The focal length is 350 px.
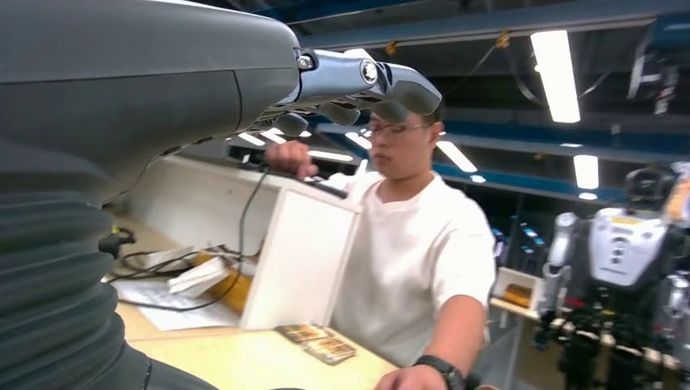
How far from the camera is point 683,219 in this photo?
159.9 cm

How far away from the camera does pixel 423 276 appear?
2.483 ft

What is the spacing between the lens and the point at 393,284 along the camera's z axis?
777 mm

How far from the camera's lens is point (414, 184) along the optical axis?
84.2 centimetres
